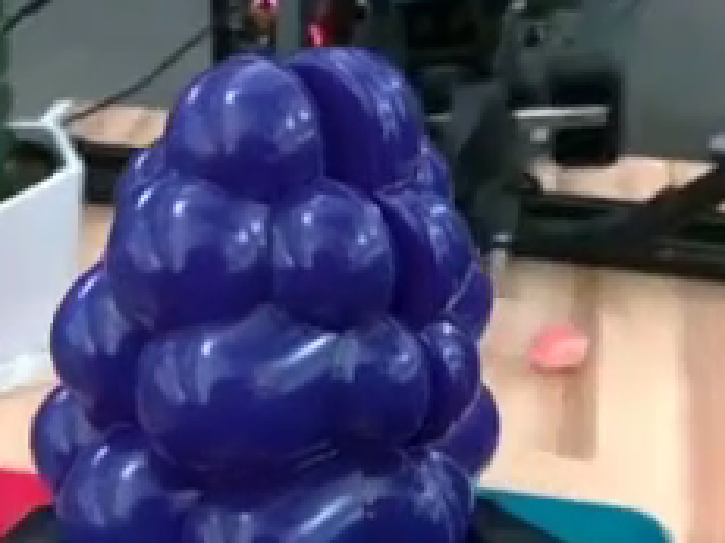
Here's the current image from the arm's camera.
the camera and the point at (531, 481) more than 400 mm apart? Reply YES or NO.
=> YES.
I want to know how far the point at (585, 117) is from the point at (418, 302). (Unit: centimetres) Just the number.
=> 51.1
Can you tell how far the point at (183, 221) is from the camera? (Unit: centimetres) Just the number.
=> 9.6
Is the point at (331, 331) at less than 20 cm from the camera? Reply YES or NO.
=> YES.
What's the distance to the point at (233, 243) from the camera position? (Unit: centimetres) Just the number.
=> 9.6
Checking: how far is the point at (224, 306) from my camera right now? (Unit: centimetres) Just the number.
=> 9.6
